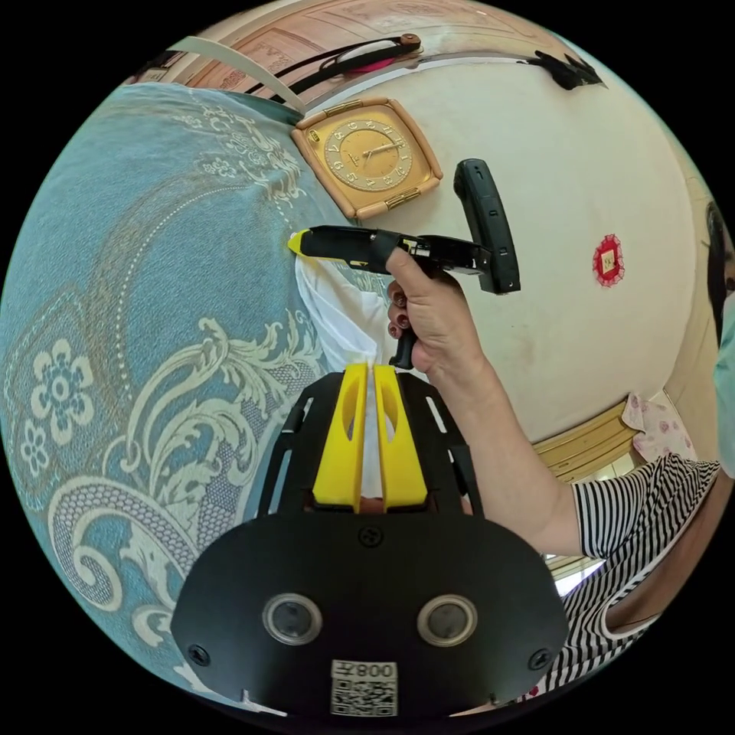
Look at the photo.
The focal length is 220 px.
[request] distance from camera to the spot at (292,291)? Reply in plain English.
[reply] 0.269 m.
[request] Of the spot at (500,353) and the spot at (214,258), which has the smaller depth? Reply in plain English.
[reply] The spot at (214,258), by the look of it.
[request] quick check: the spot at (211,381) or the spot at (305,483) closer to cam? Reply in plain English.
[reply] That would be the spot at (305,483).
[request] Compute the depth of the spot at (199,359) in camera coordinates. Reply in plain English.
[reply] Roughly 0.134 m.
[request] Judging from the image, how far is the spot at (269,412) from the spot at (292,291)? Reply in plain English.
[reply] Approximately 0.171 m.
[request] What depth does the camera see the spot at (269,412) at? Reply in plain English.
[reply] Somewhere near 0.183 m.
